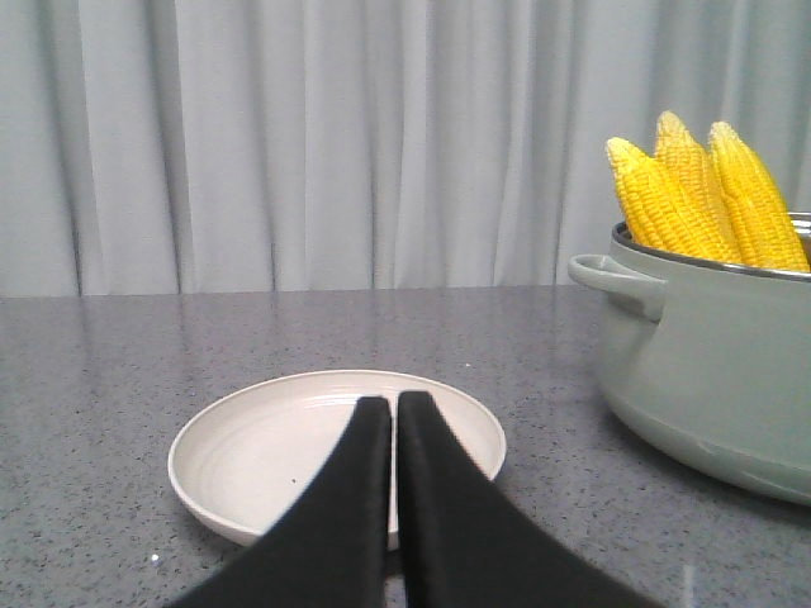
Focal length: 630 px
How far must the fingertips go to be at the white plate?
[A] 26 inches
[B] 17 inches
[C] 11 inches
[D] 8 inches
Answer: C
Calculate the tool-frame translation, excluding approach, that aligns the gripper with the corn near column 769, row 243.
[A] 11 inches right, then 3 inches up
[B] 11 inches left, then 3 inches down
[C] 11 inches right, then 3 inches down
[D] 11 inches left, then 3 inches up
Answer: C
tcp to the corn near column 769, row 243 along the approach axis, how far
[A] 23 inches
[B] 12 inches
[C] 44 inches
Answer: B
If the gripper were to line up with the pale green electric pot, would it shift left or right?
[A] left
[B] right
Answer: B
